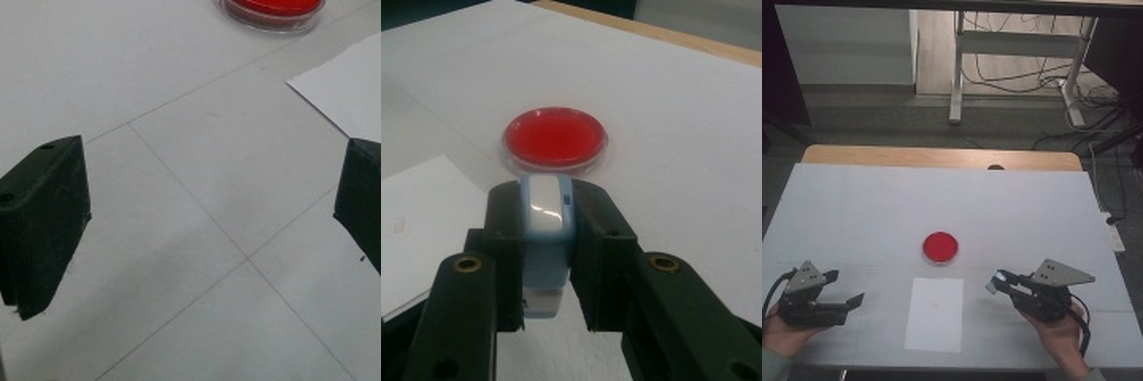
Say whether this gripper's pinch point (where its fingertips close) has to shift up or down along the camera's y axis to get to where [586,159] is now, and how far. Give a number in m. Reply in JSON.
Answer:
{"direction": "up", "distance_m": 0.028}

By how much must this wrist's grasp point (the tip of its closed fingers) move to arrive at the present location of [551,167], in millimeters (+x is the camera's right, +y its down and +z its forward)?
(-4, -22, 128)

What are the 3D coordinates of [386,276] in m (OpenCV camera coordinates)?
(-0.104, 0.049, 0.181)

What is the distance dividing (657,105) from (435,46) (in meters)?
0.30

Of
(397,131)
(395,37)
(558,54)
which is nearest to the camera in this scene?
(397,131)

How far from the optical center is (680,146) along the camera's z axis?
0.935 ft

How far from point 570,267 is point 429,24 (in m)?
0.53

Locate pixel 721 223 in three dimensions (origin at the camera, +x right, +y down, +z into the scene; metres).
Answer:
(0.090, 0.020, 0.228)

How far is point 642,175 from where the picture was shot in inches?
10.17

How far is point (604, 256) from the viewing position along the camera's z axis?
7.6cm

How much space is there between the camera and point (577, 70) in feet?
1.26

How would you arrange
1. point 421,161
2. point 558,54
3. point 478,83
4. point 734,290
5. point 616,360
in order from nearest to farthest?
point 616,360
point 734,290
point 421,161
point 478,83
point 558,54

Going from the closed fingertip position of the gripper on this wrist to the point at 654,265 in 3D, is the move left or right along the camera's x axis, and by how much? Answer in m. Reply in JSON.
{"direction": "right", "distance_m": 0.027}

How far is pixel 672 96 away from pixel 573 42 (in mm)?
169

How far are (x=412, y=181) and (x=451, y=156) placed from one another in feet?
0.13

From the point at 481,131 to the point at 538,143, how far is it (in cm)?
6.4

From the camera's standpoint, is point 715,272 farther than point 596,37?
No

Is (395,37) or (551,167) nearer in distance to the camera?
(551,167)

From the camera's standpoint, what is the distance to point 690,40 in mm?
507

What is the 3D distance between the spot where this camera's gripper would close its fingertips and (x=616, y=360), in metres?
0.09

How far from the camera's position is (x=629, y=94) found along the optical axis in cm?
34.7

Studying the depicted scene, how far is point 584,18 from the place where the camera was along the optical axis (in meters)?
0.57

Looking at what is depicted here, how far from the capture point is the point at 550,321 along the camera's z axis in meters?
0.17

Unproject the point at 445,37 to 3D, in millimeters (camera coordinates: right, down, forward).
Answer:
(-175, -214, 457)

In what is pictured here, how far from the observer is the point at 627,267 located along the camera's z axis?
0.253 ft

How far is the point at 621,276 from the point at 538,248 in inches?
0.88

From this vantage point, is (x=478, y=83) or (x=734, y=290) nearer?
(x=734, y=290)
